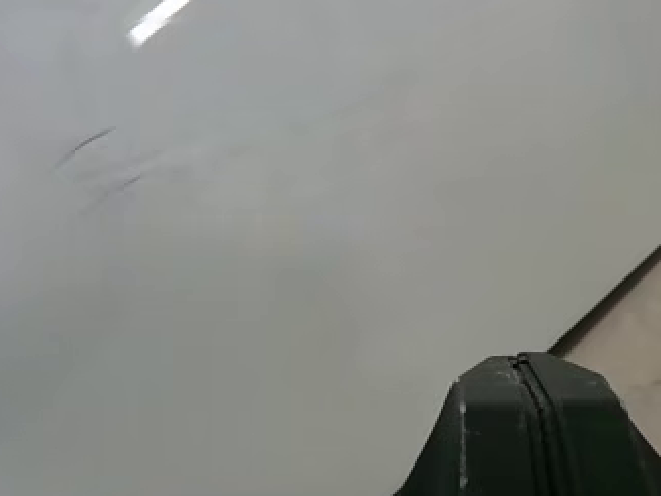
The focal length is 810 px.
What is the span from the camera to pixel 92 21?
0.118 meters

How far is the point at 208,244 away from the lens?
13.3 cm

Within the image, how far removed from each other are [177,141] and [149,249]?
1.7cm

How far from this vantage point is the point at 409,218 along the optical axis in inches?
6.58

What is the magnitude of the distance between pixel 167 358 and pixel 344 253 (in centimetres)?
4.1

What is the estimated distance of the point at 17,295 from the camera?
0.113 meters

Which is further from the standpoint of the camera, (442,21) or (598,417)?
(442,21)

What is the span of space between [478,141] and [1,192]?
10.5cm

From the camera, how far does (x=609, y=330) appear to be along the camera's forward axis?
0.780 feet

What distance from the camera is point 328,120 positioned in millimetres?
149

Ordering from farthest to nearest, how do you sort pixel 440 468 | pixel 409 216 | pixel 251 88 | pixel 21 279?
pixel 409 216 > pixel 251 88 > pixel 21 279 > pixel 440 468

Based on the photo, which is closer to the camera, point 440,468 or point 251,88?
point 440,468

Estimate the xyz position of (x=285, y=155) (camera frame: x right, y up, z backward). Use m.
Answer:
(-0.007, 0.016, -0.143)

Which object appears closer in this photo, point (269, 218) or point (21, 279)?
point (21, 279)

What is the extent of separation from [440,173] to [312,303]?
0.144ft

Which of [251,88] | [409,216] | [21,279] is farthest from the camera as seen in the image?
[409,216]

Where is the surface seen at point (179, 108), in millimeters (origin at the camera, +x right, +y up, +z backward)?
(-22, 21, -128)

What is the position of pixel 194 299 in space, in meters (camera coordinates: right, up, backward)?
(-0.021, -0.009, -0.132)

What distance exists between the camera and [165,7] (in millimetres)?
125

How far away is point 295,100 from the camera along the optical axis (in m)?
0.144

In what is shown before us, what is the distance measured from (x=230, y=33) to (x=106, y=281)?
0.044 m

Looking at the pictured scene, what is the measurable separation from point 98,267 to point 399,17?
0.078m

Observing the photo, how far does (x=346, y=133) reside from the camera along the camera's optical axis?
153 mm
